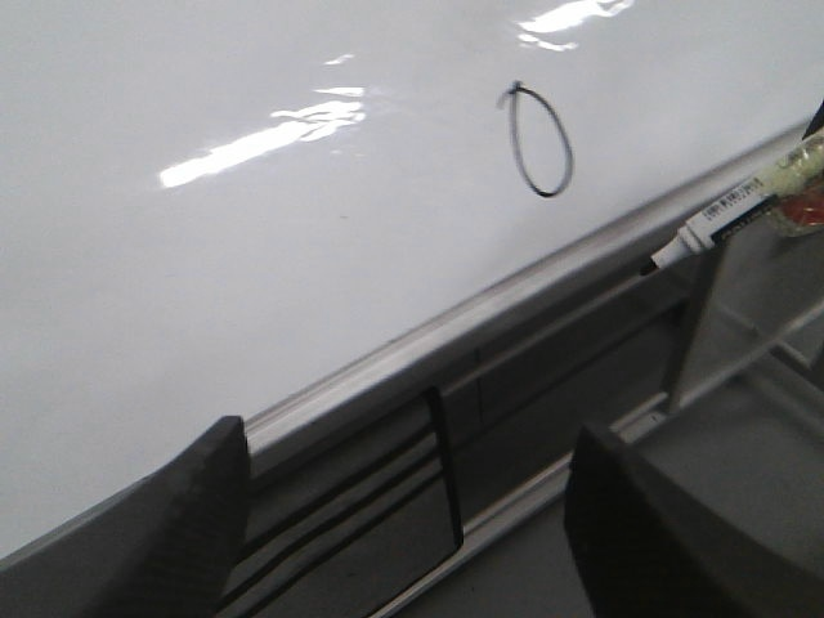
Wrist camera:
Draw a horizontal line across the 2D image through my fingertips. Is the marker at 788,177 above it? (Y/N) Y
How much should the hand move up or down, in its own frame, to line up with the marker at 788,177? up: 1.0 inches
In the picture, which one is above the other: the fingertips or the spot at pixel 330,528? the fingertips
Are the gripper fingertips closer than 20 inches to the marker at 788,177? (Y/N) Y
